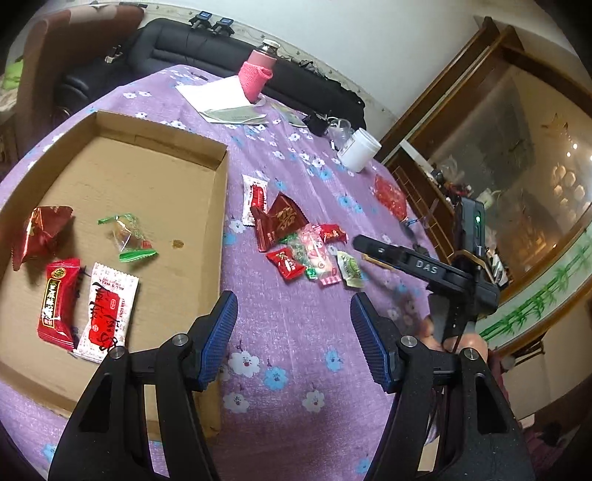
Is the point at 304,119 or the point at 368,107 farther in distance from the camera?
the point at 368,107

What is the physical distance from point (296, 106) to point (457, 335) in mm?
1596

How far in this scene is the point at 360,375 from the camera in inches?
8.45

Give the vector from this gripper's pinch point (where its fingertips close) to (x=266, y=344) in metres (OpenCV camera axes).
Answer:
(-0.024, 0.055, 0.056)

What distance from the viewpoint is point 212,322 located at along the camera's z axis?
0.087 m

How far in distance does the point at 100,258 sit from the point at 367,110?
207.2 cm

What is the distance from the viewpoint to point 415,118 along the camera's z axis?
4.715ft

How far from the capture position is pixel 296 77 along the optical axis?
125.7 cm

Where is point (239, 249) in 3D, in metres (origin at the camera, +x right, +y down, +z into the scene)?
(-0.057, 0.008, 0.236)

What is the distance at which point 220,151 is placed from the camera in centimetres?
26.9

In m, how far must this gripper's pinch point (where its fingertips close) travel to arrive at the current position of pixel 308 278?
0.137

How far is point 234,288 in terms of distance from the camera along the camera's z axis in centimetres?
20.4

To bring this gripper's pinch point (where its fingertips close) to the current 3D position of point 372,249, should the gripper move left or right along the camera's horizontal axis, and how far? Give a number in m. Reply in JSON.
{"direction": "right", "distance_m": 0.085}

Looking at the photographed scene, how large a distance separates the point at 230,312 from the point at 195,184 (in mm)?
200

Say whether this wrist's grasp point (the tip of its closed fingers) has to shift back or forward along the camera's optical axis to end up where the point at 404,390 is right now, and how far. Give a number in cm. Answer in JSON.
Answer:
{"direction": "back", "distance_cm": 8.0}

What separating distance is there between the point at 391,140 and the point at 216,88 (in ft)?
5.243

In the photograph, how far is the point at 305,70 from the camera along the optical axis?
4.188 ft

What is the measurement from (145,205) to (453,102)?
72.80 inches

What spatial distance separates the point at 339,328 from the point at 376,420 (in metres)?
0.123

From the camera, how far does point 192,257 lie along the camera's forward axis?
0.194m

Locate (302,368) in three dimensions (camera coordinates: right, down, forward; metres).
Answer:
(0.008, 0.117, 0.188)

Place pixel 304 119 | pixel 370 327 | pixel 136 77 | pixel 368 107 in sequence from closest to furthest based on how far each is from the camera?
1. pixel 370 327
2. pixel 304 119
3. pixel 136 77
4. pixel 368 107

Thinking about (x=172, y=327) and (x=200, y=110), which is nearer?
(x=172, y=327)

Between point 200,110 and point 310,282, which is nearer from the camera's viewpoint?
point 310,282

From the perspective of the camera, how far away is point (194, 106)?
0.362m

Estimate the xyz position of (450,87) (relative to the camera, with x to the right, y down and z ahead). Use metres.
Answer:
(1.213, -1.190, 1.139)

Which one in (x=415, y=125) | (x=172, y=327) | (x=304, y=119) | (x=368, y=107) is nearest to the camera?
(x=172, y=327)
